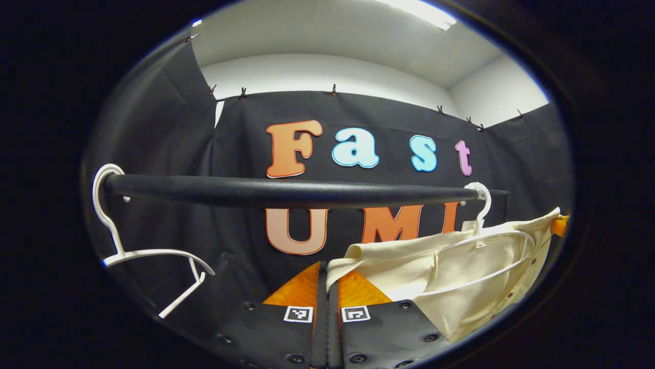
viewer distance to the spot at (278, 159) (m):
0.757
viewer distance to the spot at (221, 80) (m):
0.778
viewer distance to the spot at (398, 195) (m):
0.114
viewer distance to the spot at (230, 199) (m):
0.073
